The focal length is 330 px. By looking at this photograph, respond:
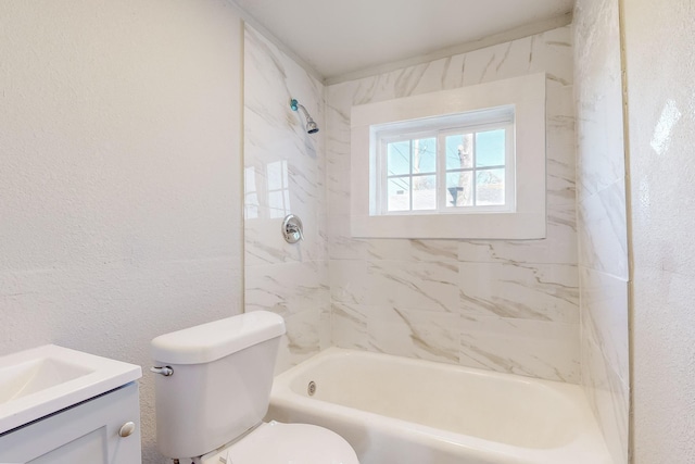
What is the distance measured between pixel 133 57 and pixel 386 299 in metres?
1.72

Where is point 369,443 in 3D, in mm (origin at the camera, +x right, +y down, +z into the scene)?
(86, 820, 1295)

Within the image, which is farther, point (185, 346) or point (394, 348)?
point (394, 348)

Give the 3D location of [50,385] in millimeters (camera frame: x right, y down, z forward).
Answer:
(-736, 380, 830)

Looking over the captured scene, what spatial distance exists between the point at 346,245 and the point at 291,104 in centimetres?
93

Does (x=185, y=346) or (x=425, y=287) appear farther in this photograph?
(x=425, y=287)

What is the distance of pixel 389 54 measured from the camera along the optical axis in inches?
79.9

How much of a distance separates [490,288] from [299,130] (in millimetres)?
1441

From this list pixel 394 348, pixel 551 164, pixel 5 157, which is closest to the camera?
pixel 5 157

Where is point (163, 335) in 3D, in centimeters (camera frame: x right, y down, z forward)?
(-62, 35, 113)

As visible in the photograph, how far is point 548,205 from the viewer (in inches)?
67.9

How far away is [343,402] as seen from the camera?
1991mm

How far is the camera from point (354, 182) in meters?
2.20

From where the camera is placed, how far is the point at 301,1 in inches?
62.1

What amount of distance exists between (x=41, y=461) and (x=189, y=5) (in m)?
1.57

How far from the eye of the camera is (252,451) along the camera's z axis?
111 centimetres

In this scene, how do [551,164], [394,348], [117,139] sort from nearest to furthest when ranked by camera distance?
[117,139], [551,164], [394,348]

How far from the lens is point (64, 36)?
1.00 metres

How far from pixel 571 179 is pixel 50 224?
2124 mm

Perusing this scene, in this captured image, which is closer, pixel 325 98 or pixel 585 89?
pixel 585 89

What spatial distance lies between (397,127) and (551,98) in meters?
0.85

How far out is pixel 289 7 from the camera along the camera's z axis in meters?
1.61

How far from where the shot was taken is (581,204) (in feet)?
5.15
